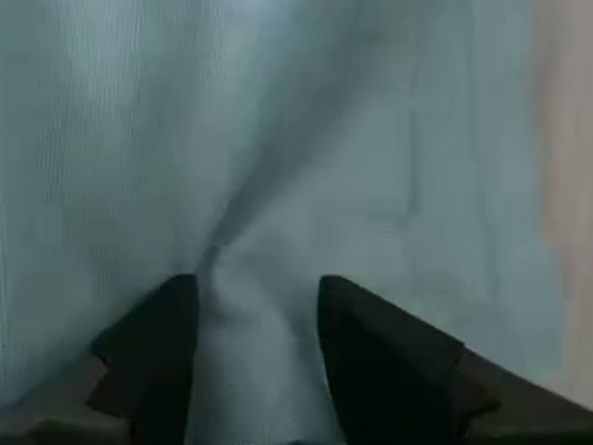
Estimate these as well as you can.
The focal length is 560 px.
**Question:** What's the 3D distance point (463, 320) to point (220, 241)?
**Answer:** Somewhere around 0.057 metres.

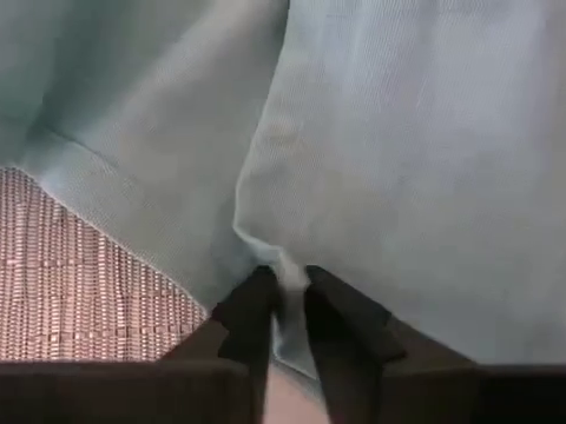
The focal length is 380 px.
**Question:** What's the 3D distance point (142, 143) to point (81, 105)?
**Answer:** Somewhere around 0.023 metres.

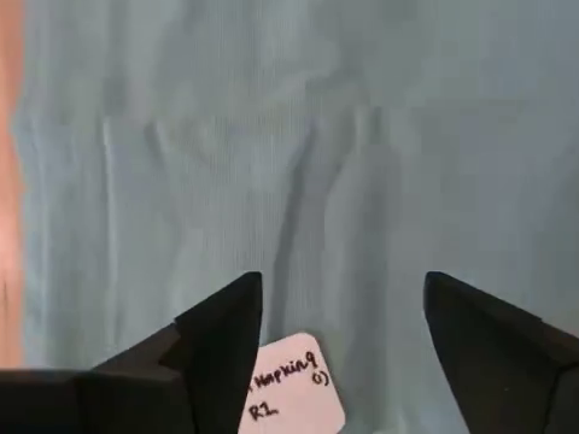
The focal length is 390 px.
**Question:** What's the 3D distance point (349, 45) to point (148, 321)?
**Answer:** Somewhere around 0.124 metres.

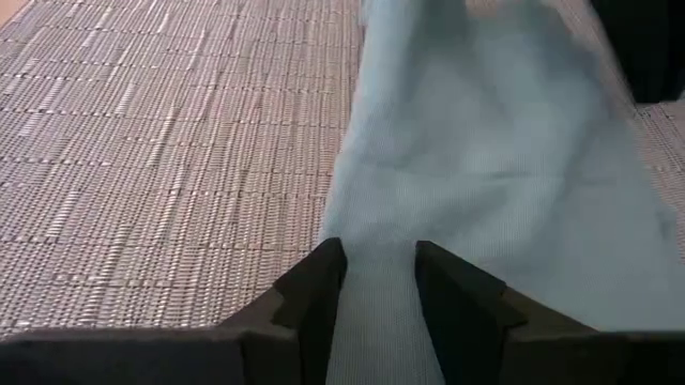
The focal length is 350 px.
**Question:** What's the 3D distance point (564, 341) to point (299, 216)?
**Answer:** Somewhere around 0.088 metres.

